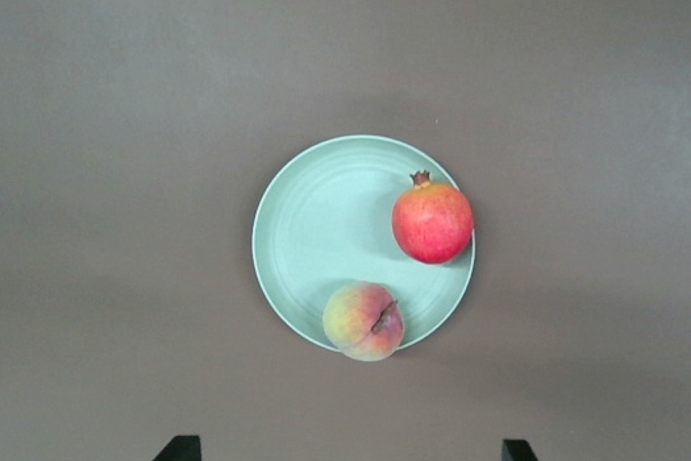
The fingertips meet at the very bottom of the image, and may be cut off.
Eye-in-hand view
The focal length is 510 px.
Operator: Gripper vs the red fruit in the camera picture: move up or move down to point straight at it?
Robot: up
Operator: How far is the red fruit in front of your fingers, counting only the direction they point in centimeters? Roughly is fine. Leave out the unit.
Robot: 30
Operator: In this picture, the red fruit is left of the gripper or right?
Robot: right
